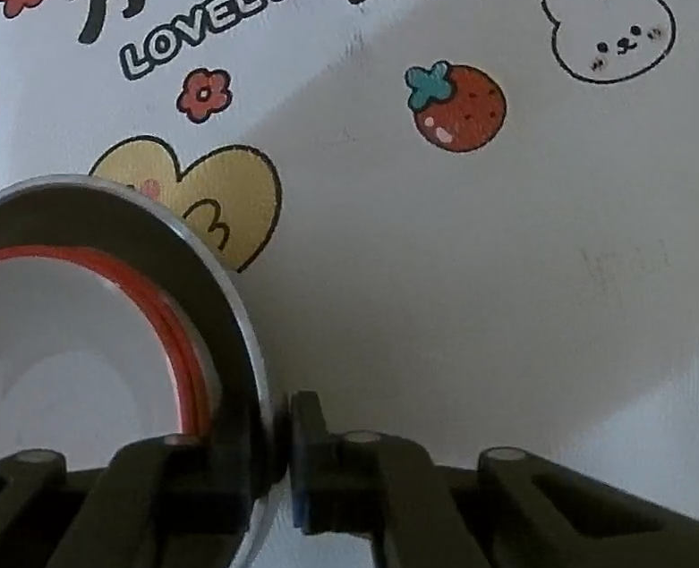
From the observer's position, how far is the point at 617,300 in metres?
0.17

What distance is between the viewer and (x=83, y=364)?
0.13 metres

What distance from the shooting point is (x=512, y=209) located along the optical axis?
0.17 metres

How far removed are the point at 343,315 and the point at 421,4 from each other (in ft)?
0.31

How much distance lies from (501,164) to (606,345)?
0.06 meters

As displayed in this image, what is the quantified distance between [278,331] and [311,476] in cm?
9.1

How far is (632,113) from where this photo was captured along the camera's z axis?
16.9cm

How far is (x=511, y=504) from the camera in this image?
3.17 inches

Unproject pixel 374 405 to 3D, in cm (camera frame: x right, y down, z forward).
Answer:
(0.7, 3.3, 18.0)

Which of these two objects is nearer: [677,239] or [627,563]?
[627,563]

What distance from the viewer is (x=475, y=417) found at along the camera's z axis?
0.17m

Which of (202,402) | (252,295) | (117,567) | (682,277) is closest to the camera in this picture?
(117,567)

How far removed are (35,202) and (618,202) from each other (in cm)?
14.9

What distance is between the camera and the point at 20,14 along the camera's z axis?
0.22 metres

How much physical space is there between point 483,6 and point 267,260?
0.326ft

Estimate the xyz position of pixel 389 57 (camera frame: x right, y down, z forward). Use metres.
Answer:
(0.013, -0.066, 0.187)

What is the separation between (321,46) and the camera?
0.19 metres

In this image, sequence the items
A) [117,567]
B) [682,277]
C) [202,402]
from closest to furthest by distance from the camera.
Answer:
[117,567]
[202,402]
[682,277]

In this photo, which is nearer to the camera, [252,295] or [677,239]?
[677,239]

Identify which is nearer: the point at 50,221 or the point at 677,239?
the point at 50,221

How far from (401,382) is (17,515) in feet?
0.40

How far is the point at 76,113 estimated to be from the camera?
0.691ft

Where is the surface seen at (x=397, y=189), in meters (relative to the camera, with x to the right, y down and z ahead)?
(0.014, -0.026, 0.183)
